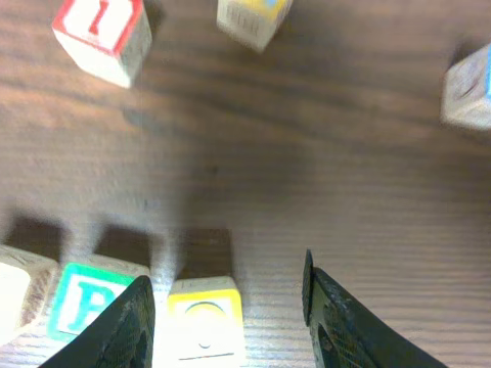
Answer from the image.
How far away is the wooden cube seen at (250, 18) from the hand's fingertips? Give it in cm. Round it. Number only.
13
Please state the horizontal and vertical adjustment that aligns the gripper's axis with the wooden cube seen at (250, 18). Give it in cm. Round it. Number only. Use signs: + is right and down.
1, -8
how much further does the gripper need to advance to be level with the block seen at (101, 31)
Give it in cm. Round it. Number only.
8
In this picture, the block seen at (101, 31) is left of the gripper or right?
left
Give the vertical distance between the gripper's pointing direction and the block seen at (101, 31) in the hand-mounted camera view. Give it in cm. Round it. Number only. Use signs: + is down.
-7
